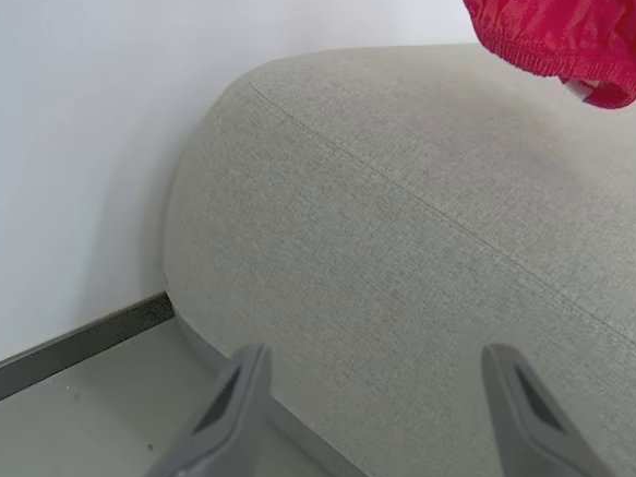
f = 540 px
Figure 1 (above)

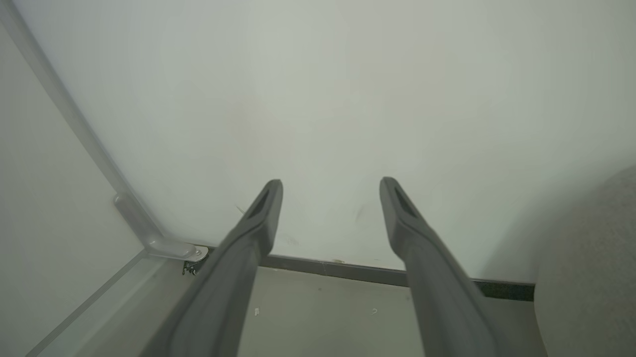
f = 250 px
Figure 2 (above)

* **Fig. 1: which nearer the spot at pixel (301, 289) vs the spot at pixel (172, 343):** spot at pixel (301, 289)
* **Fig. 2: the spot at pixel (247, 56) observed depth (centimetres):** 33.7
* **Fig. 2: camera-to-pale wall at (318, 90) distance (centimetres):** 33.2
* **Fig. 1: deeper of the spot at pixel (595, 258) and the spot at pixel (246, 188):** spot at pixel (246, 188)
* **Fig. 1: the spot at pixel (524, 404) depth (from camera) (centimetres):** 8.5
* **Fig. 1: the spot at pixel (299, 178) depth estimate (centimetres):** 38.6
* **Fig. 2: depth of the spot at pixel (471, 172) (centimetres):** 32.7
